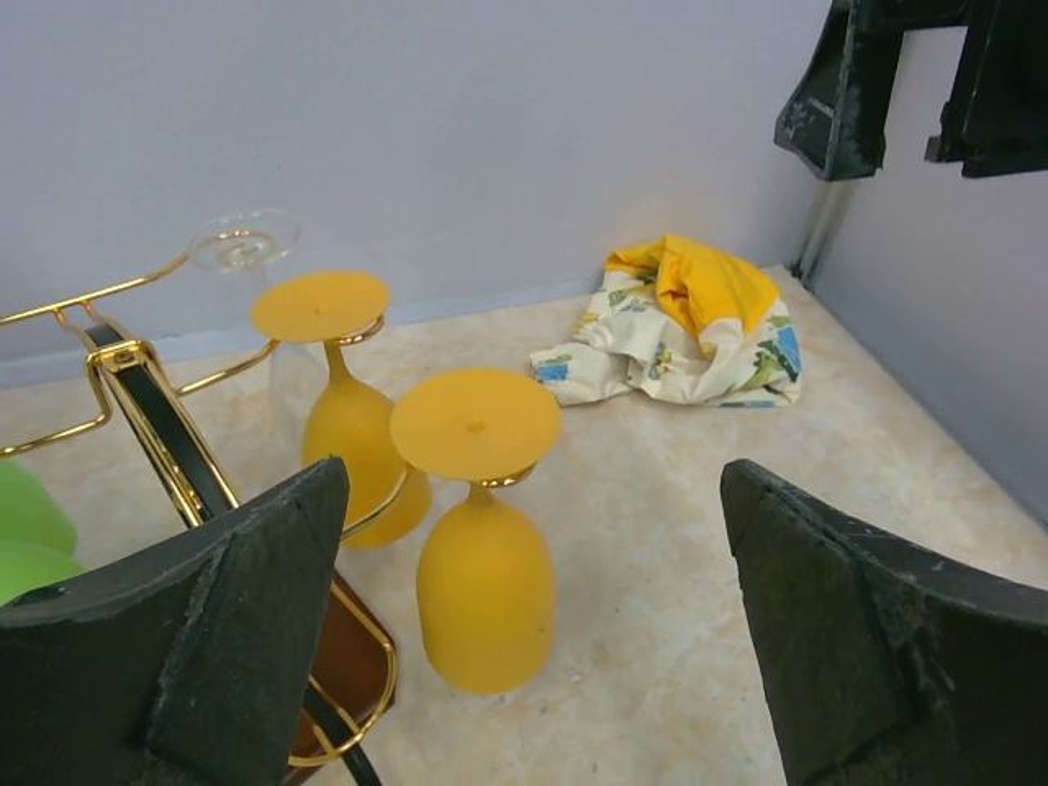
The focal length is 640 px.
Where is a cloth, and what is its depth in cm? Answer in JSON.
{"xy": [685, 323], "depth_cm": 65.9}
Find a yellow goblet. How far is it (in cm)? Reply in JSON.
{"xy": [478, 426], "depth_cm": 27.0}
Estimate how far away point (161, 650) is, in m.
0.076
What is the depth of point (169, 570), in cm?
8.5
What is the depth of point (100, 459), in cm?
59.2
